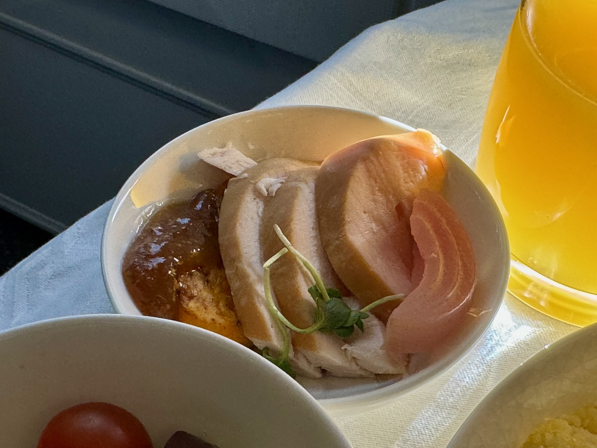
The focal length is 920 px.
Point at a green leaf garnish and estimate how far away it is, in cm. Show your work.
Position in the image: (323, 308)
Edges: (264, 286), (363, 328)
Apparent span = sqrt((363 - 264)**2 + (328 - 286)**2) = 108 px
Real span ~ 2.9 cm
Depth = focal length * real span / apparent span = 920 * 2.9 / 108 = 24.7 cm
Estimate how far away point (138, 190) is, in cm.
27.8
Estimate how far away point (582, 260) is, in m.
0.247
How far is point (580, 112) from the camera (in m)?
0.233
